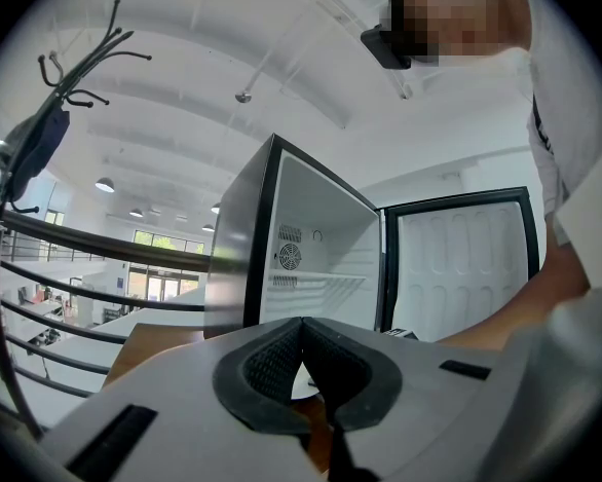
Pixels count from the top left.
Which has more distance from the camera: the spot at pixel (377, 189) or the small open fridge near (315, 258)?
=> It's the spot at pixel (377, 189).
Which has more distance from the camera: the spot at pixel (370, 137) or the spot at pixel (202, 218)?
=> It's the spot at pixel (202, 218).
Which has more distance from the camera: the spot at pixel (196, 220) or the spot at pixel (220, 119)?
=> It's the spot at pixel (196, 220).
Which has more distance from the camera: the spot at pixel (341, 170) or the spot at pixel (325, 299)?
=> It's the spot at pixel (341, 170).
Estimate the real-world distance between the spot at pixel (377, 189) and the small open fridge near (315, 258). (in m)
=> I get 2.67 m.
